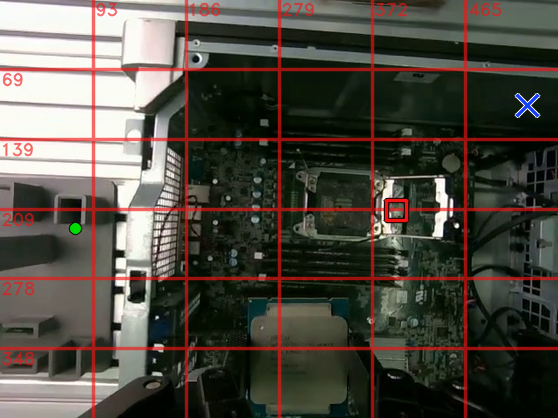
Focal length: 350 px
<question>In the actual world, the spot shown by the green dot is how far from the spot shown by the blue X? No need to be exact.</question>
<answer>18 inches.</answer>
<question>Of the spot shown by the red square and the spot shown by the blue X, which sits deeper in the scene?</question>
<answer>The spot shown by the red square.</answer>
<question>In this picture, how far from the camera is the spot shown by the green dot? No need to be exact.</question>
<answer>15 inches.</answer>
